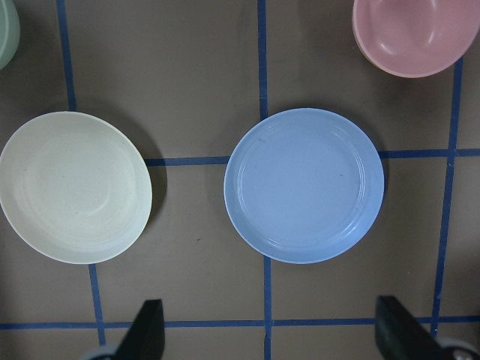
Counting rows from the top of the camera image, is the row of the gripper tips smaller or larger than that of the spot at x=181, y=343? The row number is smaller for the gripper tips.
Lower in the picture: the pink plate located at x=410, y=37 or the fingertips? In the picture, the fingertips appear lower than the pink plate located at x=410, y=37.
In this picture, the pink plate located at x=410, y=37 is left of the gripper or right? My answer: right.
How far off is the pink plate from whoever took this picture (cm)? 41.5 cm from the camera.
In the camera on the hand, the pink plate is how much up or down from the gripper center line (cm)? Offset is 19.8 cm up.
